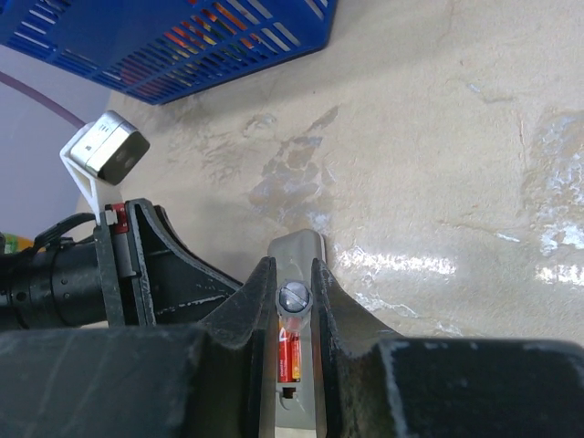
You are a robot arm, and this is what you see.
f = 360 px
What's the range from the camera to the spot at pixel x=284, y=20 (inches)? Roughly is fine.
Close to 11 inches.
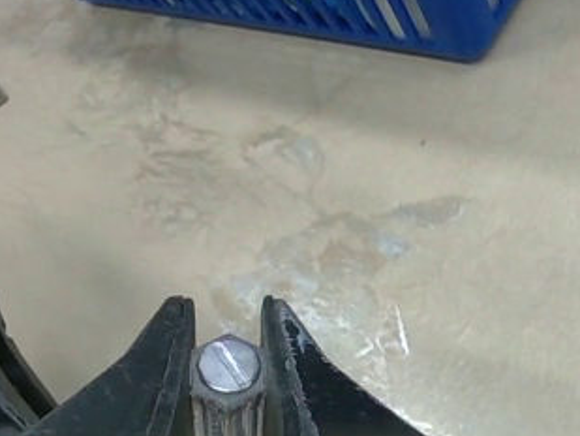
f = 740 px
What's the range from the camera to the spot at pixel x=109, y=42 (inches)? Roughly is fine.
Close to 19 inches.
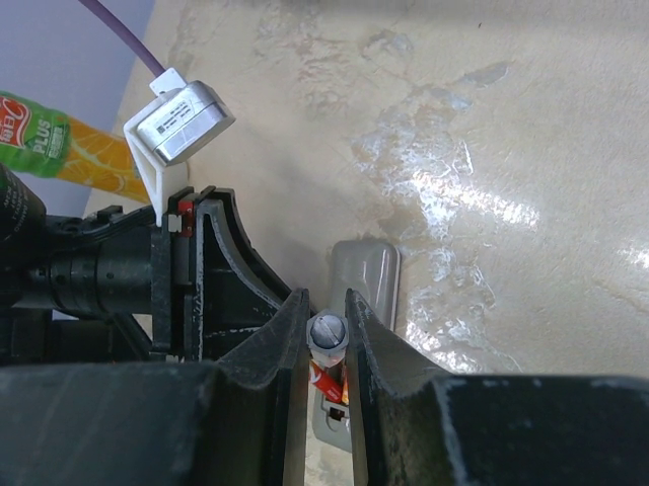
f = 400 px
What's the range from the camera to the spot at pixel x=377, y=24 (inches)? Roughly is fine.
Close to 12 inches.
